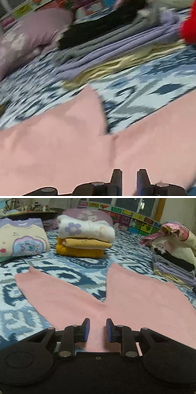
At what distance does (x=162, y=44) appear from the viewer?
426 mm

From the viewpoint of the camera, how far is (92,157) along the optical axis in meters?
0.241

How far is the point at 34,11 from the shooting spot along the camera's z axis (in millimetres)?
1749

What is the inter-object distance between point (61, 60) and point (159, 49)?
213mm

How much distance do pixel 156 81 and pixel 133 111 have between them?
0.269 feet

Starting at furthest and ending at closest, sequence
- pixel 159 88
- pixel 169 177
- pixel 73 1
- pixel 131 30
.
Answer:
pixel 73 1, pixel 131 30, pixel 159 88, pixel 169 177

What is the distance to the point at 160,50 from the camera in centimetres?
43.4

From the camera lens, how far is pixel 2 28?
1805 mm

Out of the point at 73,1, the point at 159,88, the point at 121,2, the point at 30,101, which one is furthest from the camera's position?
the point at 73,1

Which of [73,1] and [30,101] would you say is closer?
[30,101]

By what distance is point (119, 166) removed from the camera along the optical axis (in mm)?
207

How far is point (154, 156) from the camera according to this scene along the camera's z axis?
0.632ft

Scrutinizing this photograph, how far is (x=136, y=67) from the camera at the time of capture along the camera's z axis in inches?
17.54

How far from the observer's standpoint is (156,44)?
1.404 feet

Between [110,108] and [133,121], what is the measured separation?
0.072 m

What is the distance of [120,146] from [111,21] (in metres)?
0.303

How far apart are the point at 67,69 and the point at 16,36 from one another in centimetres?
97.8

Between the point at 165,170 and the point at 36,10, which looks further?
the point at 36,10

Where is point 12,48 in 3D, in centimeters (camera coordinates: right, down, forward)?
(-51.2, -30.3, 129.2)

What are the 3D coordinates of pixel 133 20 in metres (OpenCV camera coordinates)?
(0.065, -0.154, 0.434)

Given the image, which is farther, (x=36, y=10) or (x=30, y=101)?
(x=36, y=10)

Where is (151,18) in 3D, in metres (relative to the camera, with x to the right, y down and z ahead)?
(0.099, -0.153, 0.416)

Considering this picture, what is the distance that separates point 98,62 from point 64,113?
5.50 inches
